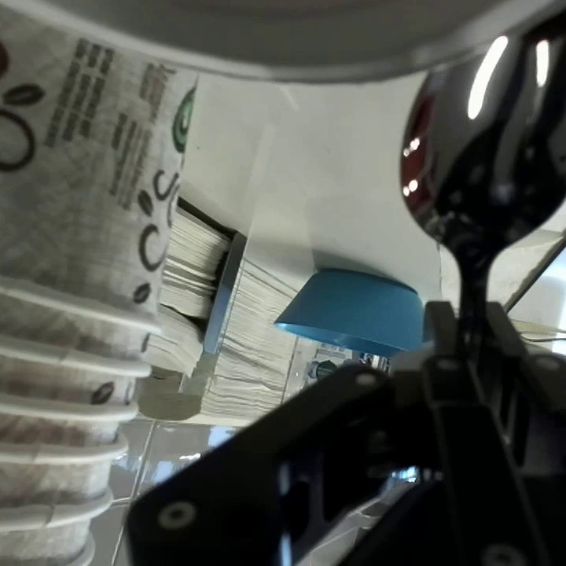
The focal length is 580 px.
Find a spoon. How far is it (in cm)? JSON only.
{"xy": [498, 134], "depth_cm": 13.4}
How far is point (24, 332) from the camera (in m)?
0.130
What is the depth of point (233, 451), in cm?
9.9
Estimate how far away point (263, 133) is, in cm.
29.7
